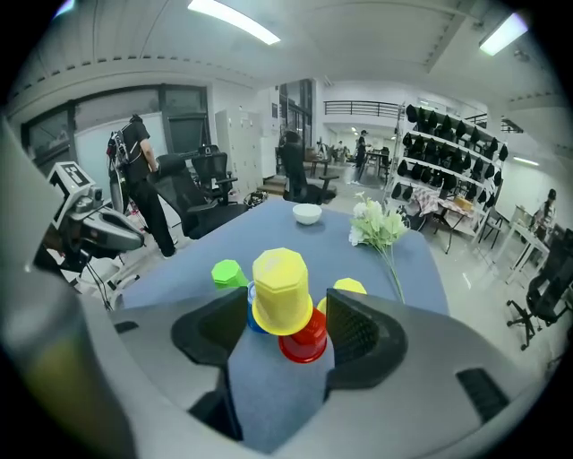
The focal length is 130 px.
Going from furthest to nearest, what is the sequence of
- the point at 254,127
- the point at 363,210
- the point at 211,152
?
the point at 254,127 > the point at 211,152 > the point at 363,210

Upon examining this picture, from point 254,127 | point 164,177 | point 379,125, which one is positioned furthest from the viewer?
point 379,125

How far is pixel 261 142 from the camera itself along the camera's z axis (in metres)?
3.038

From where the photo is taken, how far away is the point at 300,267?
0.097m

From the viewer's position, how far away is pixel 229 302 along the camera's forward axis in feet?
0.221

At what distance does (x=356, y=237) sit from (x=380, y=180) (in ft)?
12.835

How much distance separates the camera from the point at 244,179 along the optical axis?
288.6cm

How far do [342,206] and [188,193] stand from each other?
2.377 metres

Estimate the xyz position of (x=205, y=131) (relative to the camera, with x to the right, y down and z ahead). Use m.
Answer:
(-1.796, -2.087, 2.399)

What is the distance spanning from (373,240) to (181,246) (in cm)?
207.6

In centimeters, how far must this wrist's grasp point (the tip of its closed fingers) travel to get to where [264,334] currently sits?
14.9

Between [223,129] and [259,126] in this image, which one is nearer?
[223,129]

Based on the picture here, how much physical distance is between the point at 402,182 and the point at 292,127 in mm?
4042

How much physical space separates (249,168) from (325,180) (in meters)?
2.168

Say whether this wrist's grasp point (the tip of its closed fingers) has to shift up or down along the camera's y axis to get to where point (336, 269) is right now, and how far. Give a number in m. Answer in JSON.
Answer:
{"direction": "down", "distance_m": 0.052}

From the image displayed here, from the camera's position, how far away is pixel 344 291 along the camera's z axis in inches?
2.96

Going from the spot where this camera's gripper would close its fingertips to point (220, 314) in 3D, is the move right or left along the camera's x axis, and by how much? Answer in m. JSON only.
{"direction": "left", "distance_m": 0.027}

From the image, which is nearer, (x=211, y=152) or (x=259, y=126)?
(x=211, y=152)

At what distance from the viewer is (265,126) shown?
3280 mm

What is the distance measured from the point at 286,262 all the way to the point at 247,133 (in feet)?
10.907

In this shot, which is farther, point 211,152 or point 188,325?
point 211,152

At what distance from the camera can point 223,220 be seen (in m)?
1.119

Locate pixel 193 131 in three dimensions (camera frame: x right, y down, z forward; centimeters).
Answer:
(-197.2, -200.3, 221.8)

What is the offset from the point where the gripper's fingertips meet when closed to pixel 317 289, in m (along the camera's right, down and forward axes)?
(0.072, 0.079, 0.151)

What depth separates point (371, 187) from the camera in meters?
2.747

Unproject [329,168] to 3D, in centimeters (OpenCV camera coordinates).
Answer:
(135.2, -171.4, 387.1)

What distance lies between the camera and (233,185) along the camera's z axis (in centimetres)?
264.5
